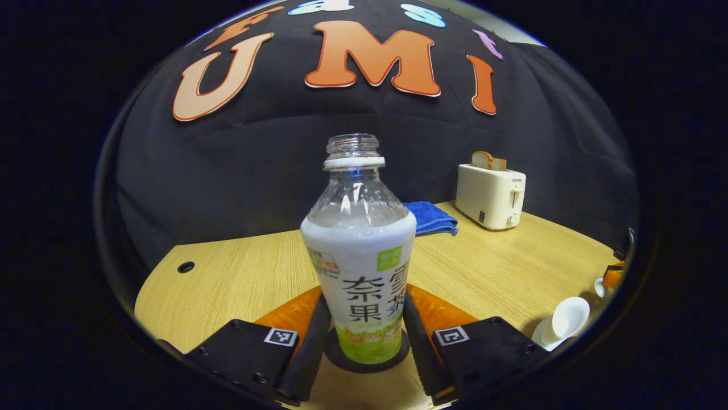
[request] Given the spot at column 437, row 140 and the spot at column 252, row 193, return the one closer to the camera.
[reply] The spot at column 252, row 193
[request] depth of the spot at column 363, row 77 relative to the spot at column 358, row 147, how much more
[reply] 25.7 cm
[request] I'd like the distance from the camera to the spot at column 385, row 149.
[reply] 43.7 cm
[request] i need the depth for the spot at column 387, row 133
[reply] 42.5 cm
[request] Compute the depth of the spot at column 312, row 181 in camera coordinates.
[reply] 43.1 cm
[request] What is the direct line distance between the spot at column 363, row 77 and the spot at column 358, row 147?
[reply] 42.5 cm
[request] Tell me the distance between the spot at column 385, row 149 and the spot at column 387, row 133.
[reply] 4.9 cm
